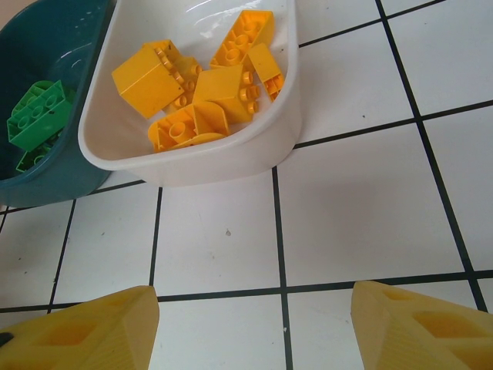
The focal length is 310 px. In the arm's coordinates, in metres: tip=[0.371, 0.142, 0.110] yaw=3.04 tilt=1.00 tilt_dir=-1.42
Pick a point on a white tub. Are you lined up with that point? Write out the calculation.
White tub: at (192, 166)
Going straight down, the gripper lands at: (314, 323)
Error right in the picture ≈ -0.060 m
Error up in the picture ≈ 0.093 m
Picture right, in the arm's axes = (cos(yaw), sin(yaw)) = (cos(3.04), sin(3.04)) = (-0.995, 0.101)
Picture up, in the arm's axes = (-sin(yaw), cos(yaw)) = (-0.101, -0.995)
Move = error right × picture right + error up × picture up = -0.060 × (-0.995, 0.101) + 0.093 × (-0.101, -0.995) = (0.050, -0.099) m
Goal = tip + move = (0.371, 0.142) + (0.050, -0.099) = (0.421, 0.043) m
Distance to move = √(0.050² + (-0.099)²) = 0.111 m
Lined up (within 0.02 m)? 0.111 ≥ 0.02, so no
